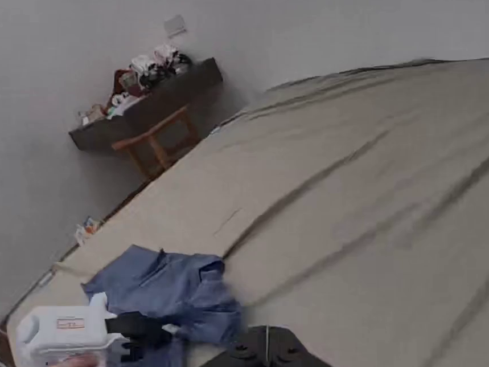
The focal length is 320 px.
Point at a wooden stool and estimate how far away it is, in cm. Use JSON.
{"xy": [165, 155], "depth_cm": 142.6}
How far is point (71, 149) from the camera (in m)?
1.910
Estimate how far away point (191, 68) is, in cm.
154.0
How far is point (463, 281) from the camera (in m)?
0.357
